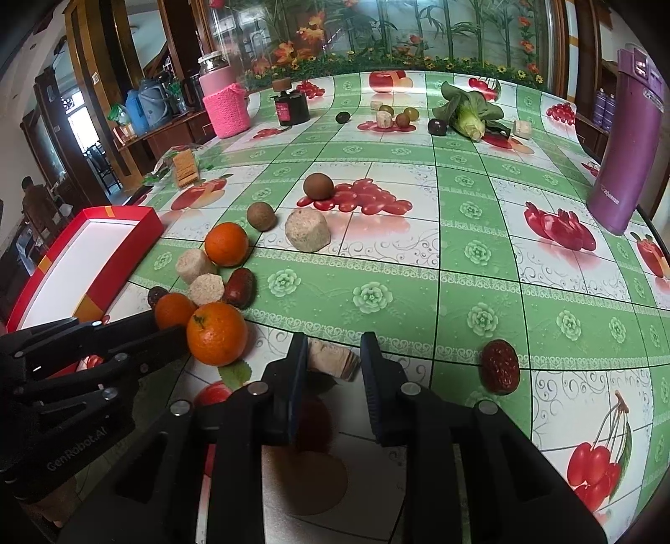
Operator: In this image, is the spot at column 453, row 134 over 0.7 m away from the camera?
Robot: no
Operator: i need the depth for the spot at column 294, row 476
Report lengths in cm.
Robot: around 8.9 cm
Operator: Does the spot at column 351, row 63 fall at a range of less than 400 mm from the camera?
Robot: no
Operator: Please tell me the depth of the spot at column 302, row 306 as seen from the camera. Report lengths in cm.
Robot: around 15.1 cm
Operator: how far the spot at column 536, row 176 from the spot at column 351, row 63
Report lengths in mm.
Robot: around 1160 mm
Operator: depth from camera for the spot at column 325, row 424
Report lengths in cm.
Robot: around 10.4 cm
